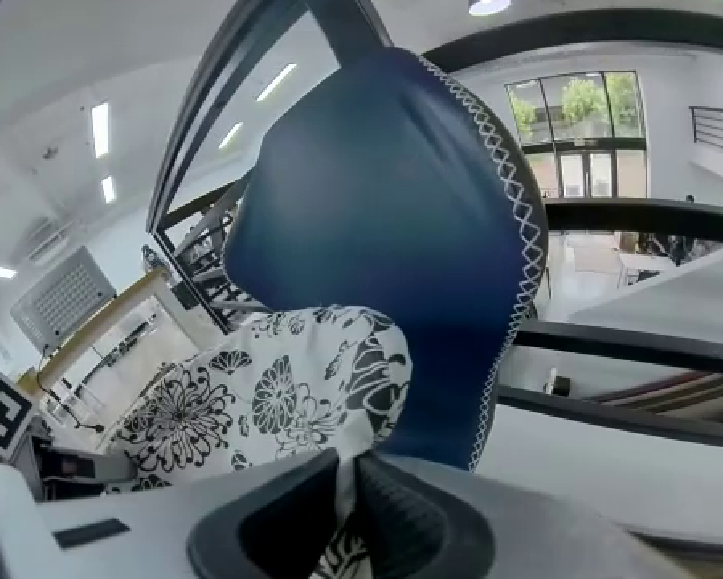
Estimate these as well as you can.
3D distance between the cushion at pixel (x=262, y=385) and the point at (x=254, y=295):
244 mm
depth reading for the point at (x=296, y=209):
316 mm
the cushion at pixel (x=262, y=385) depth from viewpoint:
218 mm
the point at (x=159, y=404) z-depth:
214 mm
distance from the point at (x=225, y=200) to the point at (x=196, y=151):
176 mm
